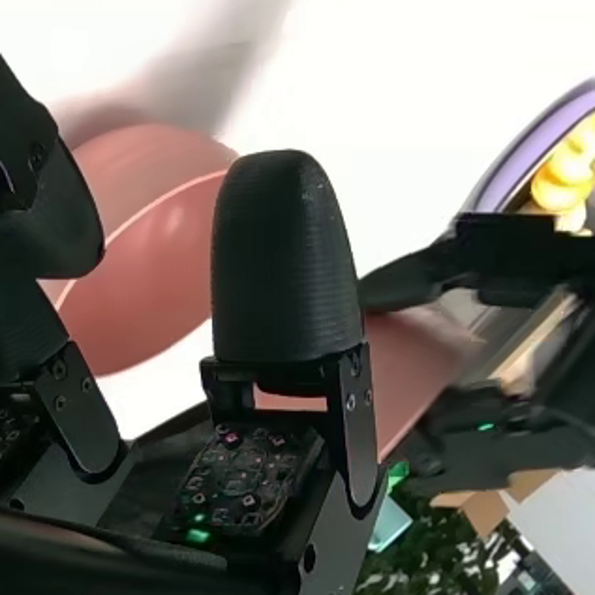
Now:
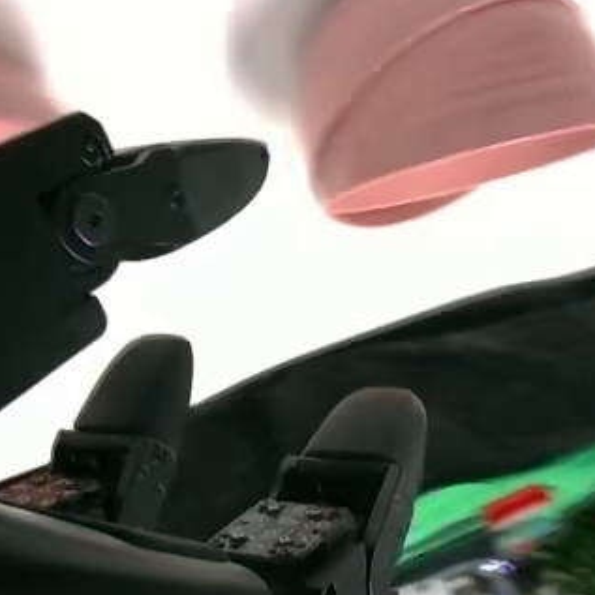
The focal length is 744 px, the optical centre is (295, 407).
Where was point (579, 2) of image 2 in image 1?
hidden
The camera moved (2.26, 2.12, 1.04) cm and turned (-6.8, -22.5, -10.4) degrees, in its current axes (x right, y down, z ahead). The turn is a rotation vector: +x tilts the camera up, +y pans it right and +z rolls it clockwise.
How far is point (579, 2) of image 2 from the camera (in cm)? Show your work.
Match in image 1: hidden, so can't triangulate
Estimated depth: about 33.8 cm
